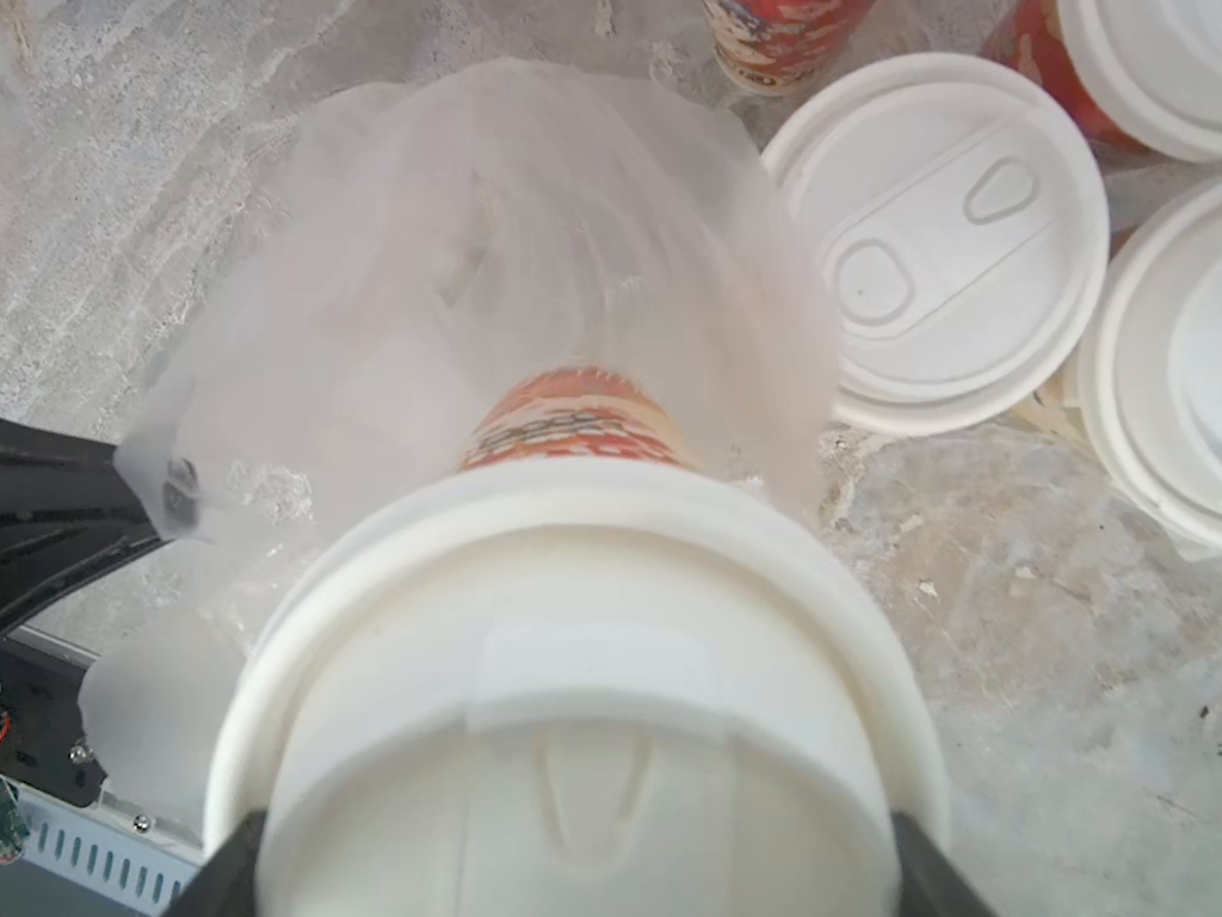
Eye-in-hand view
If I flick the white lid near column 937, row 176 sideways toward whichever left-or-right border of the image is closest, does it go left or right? right
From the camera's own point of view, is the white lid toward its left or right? right
